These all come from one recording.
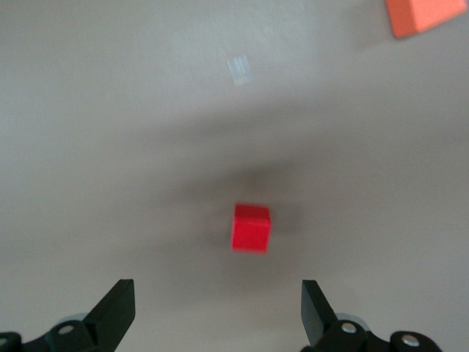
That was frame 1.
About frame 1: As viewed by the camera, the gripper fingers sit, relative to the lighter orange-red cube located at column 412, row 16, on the left.
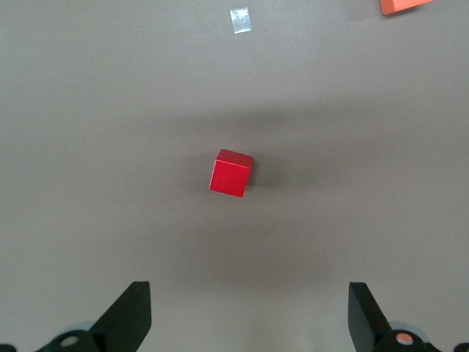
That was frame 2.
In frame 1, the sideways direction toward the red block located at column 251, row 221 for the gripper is right.
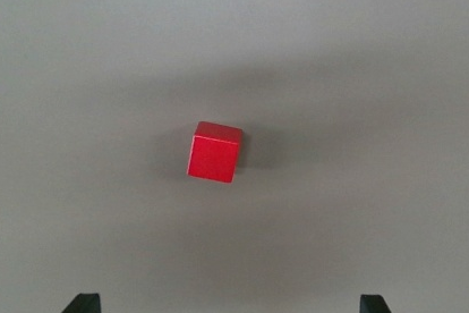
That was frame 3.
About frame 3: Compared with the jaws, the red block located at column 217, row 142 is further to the left in the image.
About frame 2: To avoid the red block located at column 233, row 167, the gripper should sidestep right.
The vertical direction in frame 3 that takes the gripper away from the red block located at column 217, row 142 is down.
